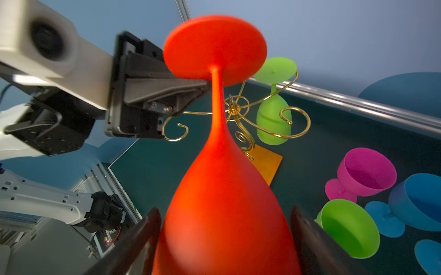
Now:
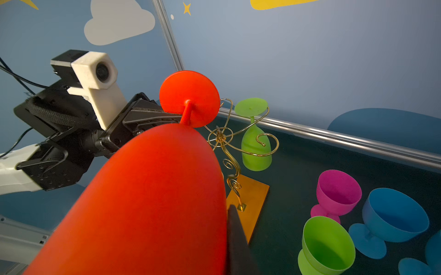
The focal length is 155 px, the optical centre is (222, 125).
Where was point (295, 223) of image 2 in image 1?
[307, 196]
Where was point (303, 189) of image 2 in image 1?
[319, 162]
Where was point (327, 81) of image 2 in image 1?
[372, 35]
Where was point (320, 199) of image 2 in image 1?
[341, 177]
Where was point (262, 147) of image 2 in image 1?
[283, 119]
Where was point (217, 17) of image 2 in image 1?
out of view
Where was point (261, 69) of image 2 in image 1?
[286, 18]
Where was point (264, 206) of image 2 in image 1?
[276, 177]
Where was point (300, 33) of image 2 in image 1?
out of view
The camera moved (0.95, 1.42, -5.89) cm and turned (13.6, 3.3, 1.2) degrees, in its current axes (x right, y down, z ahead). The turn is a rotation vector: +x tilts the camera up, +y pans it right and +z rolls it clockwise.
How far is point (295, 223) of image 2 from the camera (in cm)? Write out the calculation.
In image 1: (307, 196)
Lens distortion: small, but non-square pixels can throw off triangulation
Depth ≈ 46.5 cm
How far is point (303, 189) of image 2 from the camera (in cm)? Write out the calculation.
In image 1: (319, 162)
Lens distortion: small
With the camera's turn undone = (319, 162) rotated by (-13.6, -3.3, -1.2) degrees = (316, 200)
Shift in x = 316 − 303 = 13 px
Pixels from centre = 316 − 222 = 94 px
Depth = (focal length × move right − pixels from centre × move ahead) ÷ shift = (155 × 0.95 − 94 × (-5.89)) ÷ 13 = (147.25 − (-553.66)) ÷ 13 = 700.91 ÷ 13 = 53.9 cm
